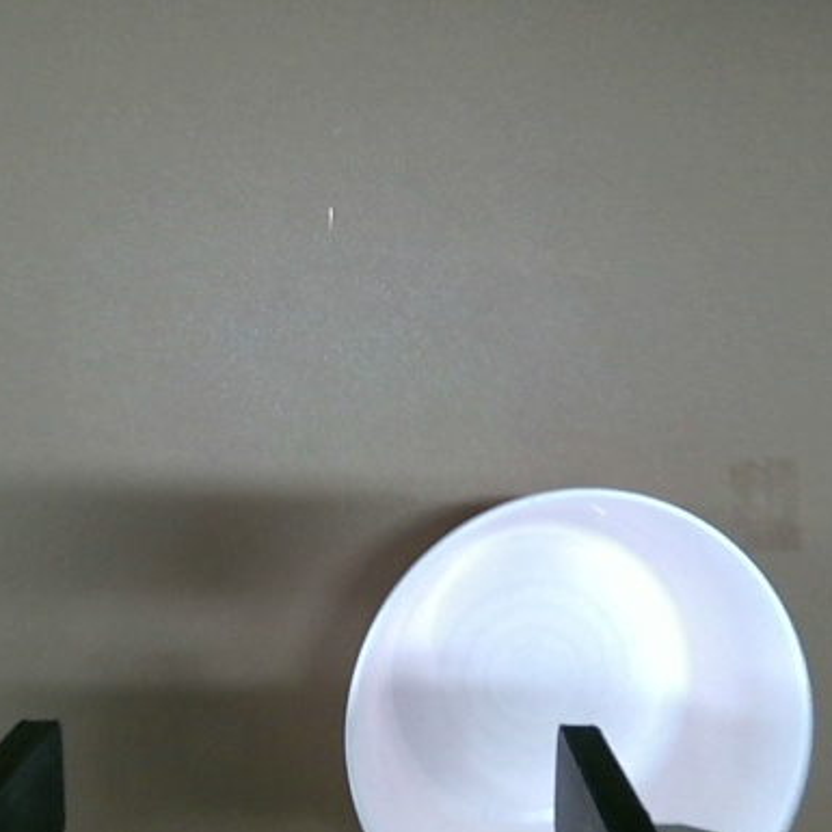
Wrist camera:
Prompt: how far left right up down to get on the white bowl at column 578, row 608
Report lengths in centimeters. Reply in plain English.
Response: It needs 7.3cm to the right and 0.1cm up.

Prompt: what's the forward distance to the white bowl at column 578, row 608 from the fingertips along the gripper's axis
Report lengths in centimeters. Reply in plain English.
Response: Something like 8.2cm.

